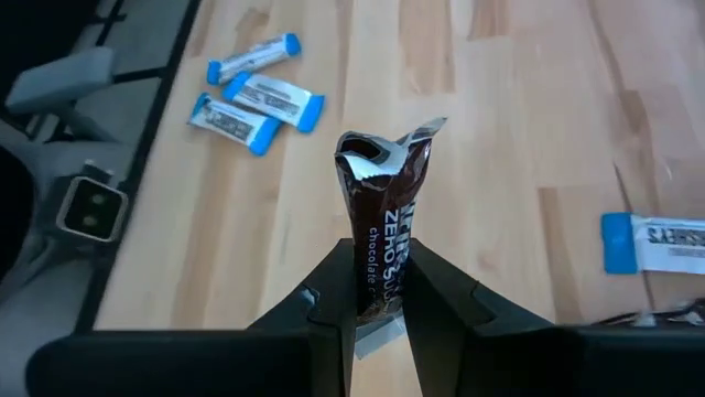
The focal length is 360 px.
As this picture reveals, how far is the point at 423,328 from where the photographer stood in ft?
0.278

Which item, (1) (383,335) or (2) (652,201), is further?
(2) (652,201)

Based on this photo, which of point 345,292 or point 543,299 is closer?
point 345,292

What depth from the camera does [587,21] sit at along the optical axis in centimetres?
25.4

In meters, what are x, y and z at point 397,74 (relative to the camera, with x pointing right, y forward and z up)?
(0.037, 0.284, 0.096)

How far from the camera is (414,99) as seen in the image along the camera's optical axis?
0.884ft

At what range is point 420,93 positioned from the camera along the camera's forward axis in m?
0.271

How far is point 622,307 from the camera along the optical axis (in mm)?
181

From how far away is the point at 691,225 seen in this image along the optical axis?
179 millimetres

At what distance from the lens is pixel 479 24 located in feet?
0.921

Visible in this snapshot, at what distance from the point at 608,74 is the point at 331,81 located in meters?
0.199

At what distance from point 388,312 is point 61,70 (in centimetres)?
89.8

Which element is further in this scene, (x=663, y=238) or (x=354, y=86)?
(x=354, y=86)

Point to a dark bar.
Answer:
(381, 238)

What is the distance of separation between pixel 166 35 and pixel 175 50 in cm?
182.7

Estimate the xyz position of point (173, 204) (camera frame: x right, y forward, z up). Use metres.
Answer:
(-0.147, 0.297, -0.008)

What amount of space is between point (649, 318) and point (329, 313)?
0.606 feet

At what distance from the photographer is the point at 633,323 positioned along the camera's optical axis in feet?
0.566
